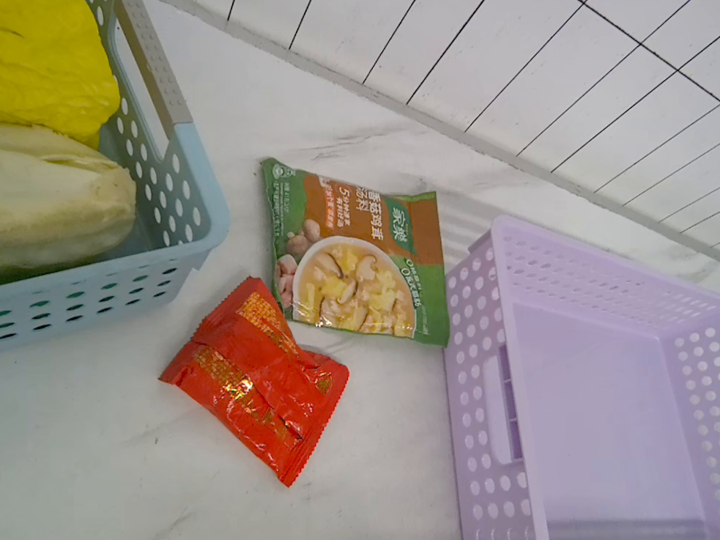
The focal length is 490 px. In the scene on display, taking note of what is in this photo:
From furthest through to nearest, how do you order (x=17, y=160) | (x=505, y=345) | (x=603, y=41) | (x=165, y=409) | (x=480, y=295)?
(x=603, y=41)
(x=480, y=295)
(x=505, y=345)
(x=165, y=409)
(x=17, y=160)

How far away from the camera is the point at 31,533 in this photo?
214mm

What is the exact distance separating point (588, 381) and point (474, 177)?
0.705ft

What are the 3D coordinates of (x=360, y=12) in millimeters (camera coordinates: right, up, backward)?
(-1, 198, -443)

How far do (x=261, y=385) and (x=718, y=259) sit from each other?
2.507 feet

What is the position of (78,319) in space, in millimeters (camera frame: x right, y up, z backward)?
(-148, -25, -249)

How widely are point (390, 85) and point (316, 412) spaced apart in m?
0.319

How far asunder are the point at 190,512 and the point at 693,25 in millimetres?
541

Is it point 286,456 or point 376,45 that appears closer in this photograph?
point 286,456

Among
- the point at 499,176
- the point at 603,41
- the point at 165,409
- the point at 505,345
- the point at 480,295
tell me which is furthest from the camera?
the point at 499,176

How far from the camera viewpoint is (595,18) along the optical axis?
0.463 meters

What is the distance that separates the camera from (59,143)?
237mm

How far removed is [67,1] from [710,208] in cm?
73.9

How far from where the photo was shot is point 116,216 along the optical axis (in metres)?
0.234

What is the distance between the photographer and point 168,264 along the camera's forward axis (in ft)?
0.777

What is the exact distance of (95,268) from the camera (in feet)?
0.695

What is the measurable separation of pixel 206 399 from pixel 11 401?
0.097m

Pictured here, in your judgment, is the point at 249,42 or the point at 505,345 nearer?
the point at 505,345

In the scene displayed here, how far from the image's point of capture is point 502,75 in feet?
1.644

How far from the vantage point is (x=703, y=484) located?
0.482 m

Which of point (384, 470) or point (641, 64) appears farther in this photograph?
point (641, 64)

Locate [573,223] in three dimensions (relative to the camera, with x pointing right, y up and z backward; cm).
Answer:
(23.7, 4.4, -58.2)

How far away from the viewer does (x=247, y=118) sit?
1.297ft
